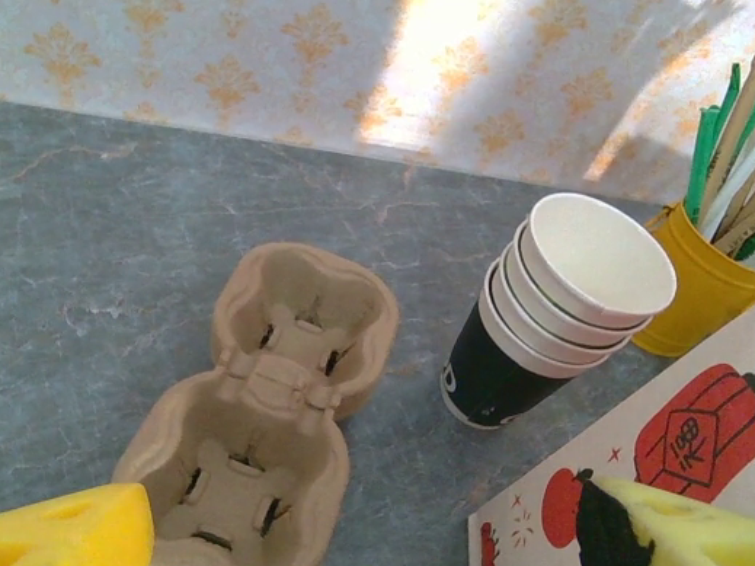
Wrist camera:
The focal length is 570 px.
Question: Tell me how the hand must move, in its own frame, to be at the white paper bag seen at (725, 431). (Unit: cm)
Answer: 11.7 centimetres to the right; 4.6 centimetres down; 7.8 centimetres forward

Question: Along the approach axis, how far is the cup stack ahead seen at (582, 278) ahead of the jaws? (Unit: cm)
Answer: approx. 21.6 centimetres

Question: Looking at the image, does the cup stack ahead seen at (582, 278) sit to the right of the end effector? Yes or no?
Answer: yes

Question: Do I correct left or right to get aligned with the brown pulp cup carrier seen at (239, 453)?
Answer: left

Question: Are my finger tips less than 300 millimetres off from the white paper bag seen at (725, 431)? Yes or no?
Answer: yes

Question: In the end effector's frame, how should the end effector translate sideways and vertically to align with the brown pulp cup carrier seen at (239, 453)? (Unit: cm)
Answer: 6.8 centimetres to the left; 14.6 centimetres down

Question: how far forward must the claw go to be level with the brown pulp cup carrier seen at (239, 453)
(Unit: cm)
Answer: approx. 18.1 centimetres

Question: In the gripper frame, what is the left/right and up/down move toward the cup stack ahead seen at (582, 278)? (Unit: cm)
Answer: 12.0 centimetres to the right; 5.3 centimetres down

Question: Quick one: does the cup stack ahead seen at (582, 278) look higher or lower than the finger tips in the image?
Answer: higher

